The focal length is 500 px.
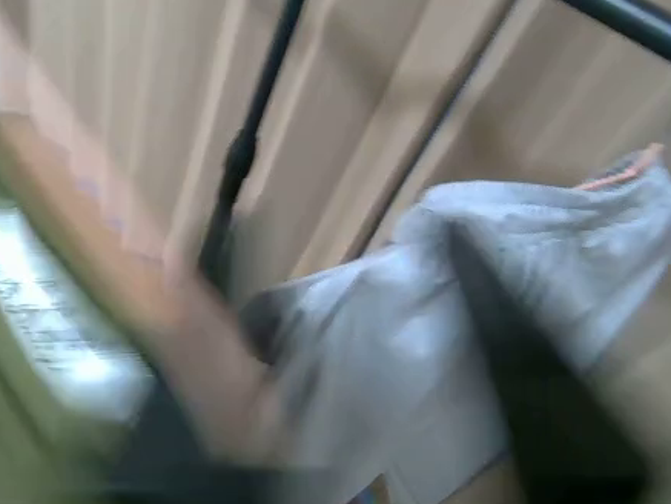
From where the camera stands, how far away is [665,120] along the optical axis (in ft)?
1.590

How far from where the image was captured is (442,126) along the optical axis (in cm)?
62.4

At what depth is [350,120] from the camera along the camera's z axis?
0.658m

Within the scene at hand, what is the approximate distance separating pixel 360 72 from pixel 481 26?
0.479 feet

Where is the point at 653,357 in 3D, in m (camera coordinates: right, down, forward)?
(0.395, 0.131, 0.631)

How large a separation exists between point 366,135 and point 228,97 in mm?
253

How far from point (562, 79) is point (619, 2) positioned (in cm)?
25.9

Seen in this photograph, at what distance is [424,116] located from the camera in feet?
2.109

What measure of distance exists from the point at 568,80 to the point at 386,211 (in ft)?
0.969

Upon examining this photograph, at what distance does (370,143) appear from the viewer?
689mm

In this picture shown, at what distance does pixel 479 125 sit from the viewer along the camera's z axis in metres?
0.592

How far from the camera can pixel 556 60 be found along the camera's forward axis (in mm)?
521

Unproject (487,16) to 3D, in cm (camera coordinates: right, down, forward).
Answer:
(16.4, -25.5, 53.9)

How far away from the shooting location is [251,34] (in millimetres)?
704

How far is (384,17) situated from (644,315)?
474 mm

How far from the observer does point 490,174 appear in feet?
2.023

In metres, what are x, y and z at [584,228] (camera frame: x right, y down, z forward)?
(0.156, -0.015, 0.318)

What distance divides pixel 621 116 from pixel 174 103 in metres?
0.689
